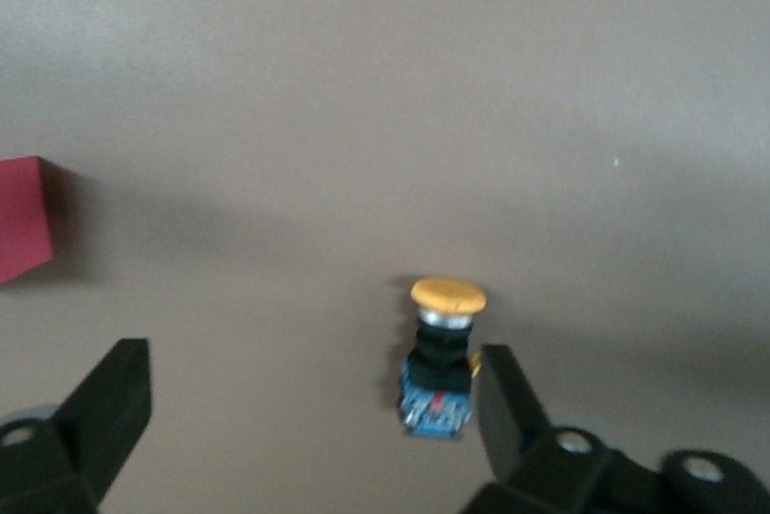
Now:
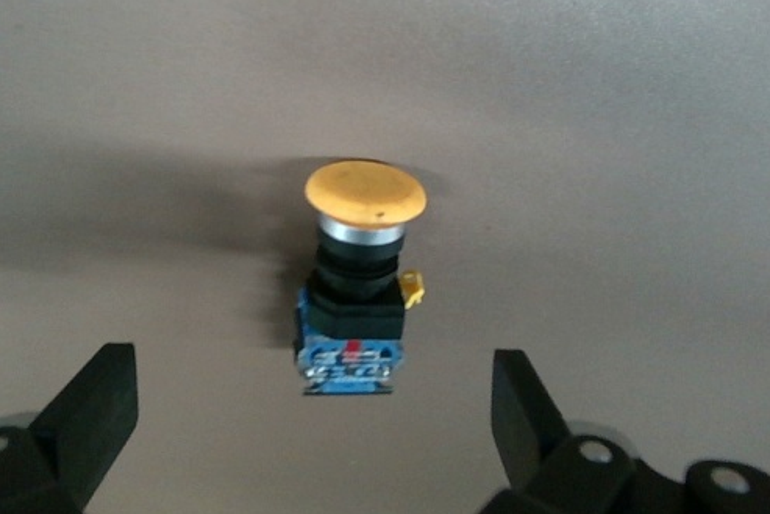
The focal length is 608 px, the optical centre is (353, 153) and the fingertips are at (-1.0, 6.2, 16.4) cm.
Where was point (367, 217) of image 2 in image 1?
[448, 308]
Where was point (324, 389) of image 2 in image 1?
[416, 433]
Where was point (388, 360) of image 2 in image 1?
[460, 413]
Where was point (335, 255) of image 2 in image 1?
[427, 334]
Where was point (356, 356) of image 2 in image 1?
[439, 407]
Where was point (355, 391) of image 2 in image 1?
[436, 436]
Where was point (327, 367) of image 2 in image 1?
[418, 415]
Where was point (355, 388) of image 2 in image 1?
[436, 433]
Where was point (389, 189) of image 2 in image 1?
[463, 292]
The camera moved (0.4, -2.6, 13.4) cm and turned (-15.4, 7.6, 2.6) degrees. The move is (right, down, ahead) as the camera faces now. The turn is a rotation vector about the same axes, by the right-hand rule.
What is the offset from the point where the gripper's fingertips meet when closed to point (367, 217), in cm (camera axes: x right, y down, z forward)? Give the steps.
Same point in image 1: (448, 308)
Lens distortion: small
Corrected for the turn = (448, 308) rotated by (15.4, -7.6, -2.6) degrees = (368, 138)
Disparity in y = 138 - 217 = -79 px
Pixels from centre = 138 - 153 = -15 px
Depth = (focal length · move down - pixels from centre · move ahead) / disparity = (608 · (-2.6) - (-15) · 13.4) / (-79) = (-1580.8 - (-201)) / (-79) = -1379.8 / (-79) = 17.5 cm
Right of the camera = (x - centre x) · depth / focal length = (367 - 353) · 17.5 / 608 = 0.4 cm
Down from the camera = (y - centre y) · depth / focal length = (217 - 153) · 17.5 / 608 = 1.8 cm
Offset = (right, down, depth) - fingertips = (0.4, 1.8, 17.5) - (-1.0, 6.2, 16.4) = (1.4, -4.4, 1.1) cm
Would closing now pinch that exact spot? no
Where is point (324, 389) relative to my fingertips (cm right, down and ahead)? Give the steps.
Same point in image 1: (416, 433)
Lens distortion: small
Corrected for the turn = (416, 433) rotated by (15.4, -7.6, -2.6) degrees = (341, 251)
Disparity in y = 251 - 389 = -138 px
Pixels from centre = 251 - 153 = 98 px
Depth = (focal length · move down - pixels from centre · move ahead) / disparity = (608 · (-2.6) - 98 · 13.4) / (-138) = (-1580.8 - 1313.2) / (-138) = -2894 / (-138) = 21.0 cm
Right of the camera = (x - centre x) · depth / focal length = (324 - 353) · 21.0 / 608 = -1.0 cm
Down from the camera = (y - centre y) · depth / focal length = (389 - 153) · 21.0 / 608 = 8.2 cm
Offset = (right, down, depth) - fingertips = (-1.0, 8.2, 21.0) - (-1.0, 6.2, 16.4) = (0.0, 2.0, 4.6) cm
Would closing now pinch that exact spot? no
